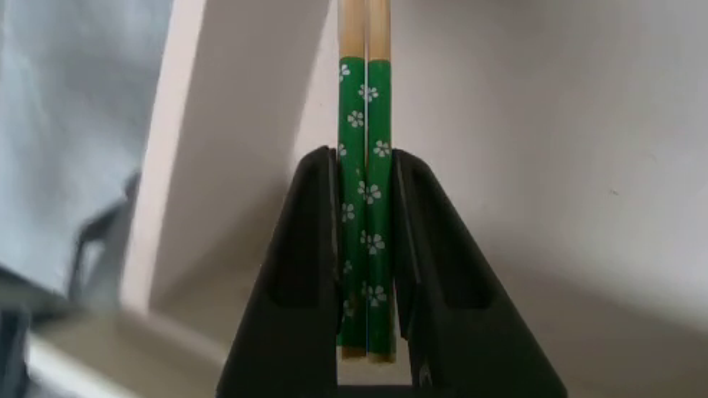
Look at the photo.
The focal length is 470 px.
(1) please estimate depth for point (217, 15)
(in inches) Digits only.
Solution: 7.5
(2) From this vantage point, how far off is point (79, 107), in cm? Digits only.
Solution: 87.9
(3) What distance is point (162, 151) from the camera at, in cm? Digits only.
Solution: 20.5
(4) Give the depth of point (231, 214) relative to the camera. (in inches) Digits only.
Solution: 11.4
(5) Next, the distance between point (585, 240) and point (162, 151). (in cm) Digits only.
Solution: 23.7
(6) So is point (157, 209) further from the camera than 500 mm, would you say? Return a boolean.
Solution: false
